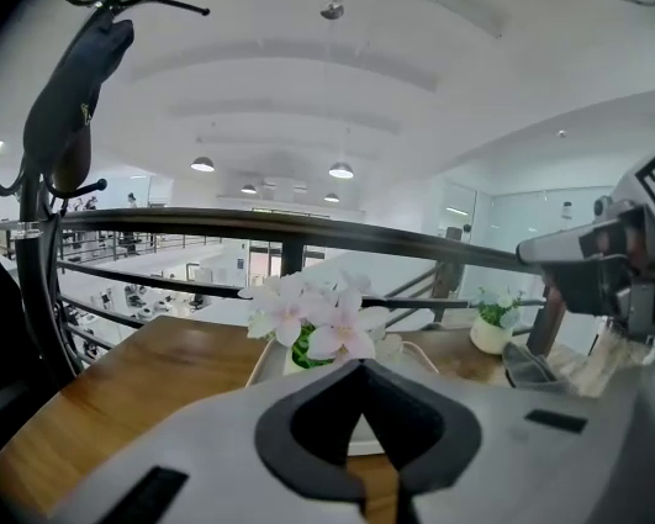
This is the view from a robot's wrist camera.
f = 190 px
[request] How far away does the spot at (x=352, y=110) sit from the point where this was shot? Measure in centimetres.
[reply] ~301 cm
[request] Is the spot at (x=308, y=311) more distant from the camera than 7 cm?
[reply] yes
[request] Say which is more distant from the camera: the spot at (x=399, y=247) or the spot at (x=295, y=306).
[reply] the spot at (x=399, y=247)
